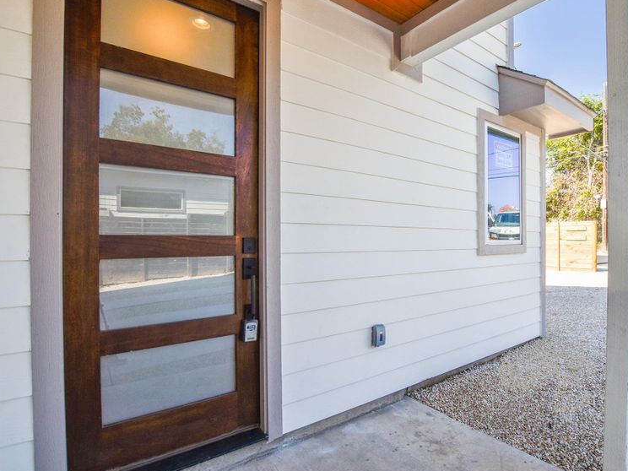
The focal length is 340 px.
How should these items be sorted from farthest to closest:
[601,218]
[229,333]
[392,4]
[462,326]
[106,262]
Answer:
[601,218] → [462,326] → [392,4] → [229,333] → [106,262]

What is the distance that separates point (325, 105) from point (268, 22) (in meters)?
0.54

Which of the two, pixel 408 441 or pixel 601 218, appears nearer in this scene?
pixel 408 441

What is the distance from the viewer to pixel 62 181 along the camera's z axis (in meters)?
1.47

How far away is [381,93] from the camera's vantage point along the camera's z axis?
7.87 ft

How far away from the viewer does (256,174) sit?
1958 millimetres

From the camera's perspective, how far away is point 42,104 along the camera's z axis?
1420 millimetres

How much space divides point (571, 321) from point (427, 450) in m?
3.87

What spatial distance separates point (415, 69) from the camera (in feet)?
8.50

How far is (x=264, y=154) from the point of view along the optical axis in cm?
192

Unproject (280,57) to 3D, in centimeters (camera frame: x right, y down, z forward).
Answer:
(-18, -102, 195)

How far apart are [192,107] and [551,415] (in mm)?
2959

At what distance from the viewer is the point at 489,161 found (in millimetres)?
3274

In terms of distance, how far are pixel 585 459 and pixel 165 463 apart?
220cm

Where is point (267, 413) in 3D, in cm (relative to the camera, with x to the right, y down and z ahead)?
(-25, 99, 190)

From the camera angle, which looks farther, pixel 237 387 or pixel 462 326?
pixel 462 326

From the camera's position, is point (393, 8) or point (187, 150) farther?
point (393, 8)

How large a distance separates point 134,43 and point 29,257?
1063 mm

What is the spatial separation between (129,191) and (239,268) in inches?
25.6

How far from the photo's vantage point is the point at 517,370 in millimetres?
2915

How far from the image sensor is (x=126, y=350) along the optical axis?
1620mm

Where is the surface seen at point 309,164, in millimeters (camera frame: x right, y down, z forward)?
(-22, -434, 2051)

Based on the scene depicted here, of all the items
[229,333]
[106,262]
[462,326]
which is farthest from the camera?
[462,326]
